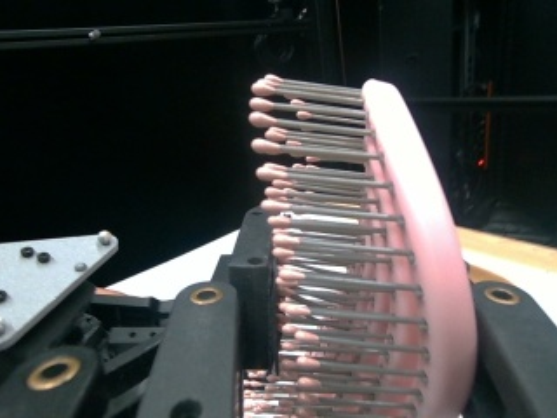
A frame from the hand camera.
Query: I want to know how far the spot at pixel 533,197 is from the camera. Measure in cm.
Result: 160.4 cm
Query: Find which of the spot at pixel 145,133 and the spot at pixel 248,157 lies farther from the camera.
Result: The spot at pixel 248,157
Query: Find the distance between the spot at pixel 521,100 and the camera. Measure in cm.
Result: 96.3 cm
